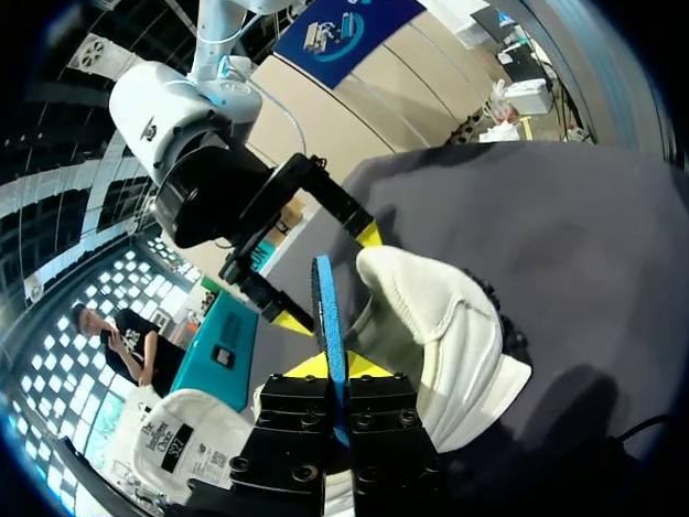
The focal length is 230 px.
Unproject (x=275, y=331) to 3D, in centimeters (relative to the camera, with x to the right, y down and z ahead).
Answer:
(-15.5, 16.3, 48.9)

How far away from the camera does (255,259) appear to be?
1548 millimetres

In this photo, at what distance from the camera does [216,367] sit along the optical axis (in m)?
0.394

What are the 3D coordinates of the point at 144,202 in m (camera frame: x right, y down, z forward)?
(-5.872, -1.712, 4.848)

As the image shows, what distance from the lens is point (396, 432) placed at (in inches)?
2.23

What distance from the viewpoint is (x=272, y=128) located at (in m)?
1.732

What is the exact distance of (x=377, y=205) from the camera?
0.471 m

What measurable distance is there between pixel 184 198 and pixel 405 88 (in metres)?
2.366

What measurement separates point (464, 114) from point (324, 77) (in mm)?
1545

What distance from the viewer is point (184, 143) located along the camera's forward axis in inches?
5.59

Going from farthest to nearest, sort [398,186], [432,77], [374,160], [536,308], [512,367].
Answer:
[432,77] > [374,160] > [398,186] > [536,308] > [512,367]

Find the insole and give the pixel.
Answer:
(329, 313)

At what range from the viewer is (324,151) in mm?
1900

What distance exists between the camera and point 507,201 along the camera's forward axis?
19.9cm

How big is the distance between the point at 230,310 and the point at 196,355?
0.226 m

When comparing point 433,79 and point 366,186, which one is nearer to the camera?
point 366,186

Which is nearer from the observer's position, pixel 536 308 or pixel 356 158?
pixel 536 308

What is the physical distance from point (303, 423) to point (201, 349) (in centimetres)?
46.7
